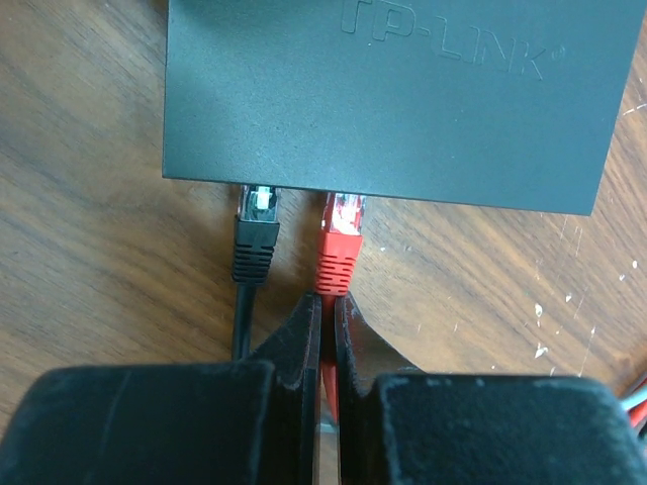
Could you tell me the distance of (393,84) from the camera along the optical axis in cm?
11.7

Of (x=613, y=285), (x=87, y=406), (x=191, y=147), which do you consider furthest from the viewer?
(x=613, y=285)

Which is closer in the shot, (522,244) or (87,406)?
(87,406)

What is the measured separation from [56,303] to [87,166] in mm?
44

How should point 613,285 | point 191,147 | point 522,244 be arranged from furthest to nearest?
point 613,285 → point 522,244 → point 191,147

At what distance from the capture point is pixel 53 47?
0.107 m

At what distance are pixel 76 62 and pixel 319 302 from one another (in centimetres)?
9.9

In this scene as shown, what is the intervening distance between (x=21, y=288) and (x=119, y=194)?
1.59 inches

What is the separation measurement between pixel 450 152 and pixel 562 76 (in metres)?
0.049

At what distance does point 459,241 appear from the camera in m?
0.169

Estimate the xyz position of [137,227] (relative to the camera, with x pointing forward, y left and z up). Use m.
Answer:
(0.125, 0.061, 0.007)

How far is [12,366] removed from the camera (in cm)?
12.3

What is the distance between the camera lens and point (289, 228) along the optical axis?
14.3 centimetres

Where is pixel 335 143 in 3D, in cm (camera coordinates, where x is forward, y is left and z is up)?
(11.6, -0.1, 3.1)

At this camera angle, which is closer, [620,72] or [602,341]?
[620,72]

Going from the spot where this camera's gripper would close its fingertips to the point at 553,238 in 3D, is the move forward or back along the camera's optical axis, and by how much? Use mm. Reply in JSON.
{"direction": "forward", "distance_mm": 38}

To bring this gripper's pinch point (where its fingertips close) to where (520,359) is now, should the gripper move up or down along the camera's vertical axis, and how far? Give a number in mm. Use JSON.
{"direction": "down", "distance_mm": 38}

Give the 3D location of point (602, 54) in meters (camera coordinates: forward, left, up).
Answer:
(0.136, -0.093, 0.067)

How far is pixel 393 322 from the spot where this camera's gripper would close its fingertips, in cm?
3.6

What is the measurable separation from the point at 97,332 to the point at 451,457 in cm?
13.1

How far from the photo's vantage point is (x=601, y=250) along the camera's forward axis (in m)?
0.201

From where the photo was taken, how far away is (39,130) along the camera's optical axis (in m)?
0.111

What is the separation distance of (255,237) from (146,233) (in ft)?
0.114

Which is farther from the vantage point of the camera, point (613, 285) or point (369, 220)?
point (613, 285)

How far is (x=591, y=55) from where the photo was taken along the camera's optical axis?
0.442ft

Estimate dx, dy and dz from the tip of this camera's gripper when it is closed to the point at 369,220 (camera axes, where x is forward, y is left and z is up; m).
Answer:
(0.003, -0.016, 0.029)

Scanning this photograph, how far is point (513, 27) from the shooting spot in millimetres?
124
